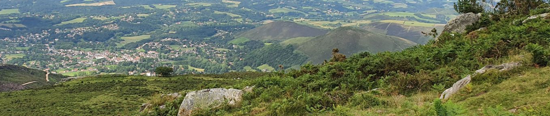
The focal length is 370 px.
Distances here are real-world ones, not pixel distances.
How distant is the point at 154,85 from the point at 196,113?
2970cm

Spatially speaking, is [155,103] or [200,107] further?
[155,103]

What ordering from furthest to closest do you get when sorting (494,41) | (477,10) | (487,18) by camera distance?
(477,10) > (487,18) > (494,41)

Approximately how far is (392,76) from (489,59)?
11.1 ft

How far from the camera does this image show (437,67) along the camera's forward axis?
48.4 ft

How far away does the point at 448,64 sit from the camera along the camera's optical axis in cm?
1482

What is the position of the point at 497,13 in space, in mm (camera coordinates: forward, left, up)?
(27784, -15441, 3140)

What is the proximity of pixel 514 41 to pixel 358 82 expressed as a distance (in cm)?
632

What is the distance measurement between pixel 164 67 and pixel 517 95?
4882cm

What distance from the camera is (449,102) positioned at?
7.34 m

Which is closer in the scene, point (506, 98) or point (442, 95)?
point (506, 98)

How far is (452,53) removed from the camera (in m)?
15.8

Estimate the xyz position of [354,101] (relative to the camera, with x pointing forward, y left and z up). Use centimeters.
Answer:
(1196, -244, -136)

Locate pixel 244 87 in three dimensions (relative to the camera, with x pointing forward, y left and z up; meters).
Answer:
(17.16, 1.44, -1.37)

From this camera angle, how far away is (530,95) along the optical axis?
9.00 metres

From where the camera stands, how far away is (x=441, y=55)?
1554 centimetres

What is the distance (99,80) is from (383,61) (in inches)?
1765

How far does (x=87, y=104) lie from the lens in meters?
30.2

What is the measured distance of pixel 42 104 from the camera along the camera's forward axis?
103 ft

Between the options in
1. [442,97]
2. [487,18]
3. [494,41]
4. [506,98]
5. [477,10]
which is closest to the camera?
[506,98]

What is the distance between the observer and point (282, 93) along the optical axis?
588 inches

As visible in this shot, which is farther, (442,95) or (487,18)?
(487,18)

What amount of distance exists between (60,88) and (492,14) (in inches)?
1660
